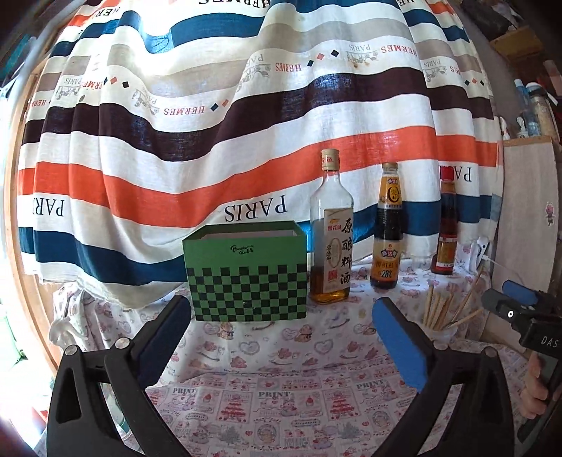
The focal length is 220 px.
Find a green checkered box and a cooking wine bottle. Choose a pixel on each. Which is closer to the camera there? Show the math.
Green checkered box: at (246, 278), depth ≈ 29.4 cm
Cooking wine bottle: at (332, 232), depth ≈ 32.8 cm
Comparison: 29.4 < 32.8
Answer: green checkered box
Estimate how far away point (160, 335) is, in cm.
7.3
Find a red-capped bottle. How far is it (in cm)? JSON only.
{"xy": [446, 229], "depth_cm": 38.5}
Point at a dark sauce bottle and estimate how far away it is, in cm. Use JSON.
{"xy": [388, 229], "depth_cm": 36.5}
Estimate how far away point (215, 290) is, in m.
0.295
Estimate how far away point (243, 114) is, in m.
0.301
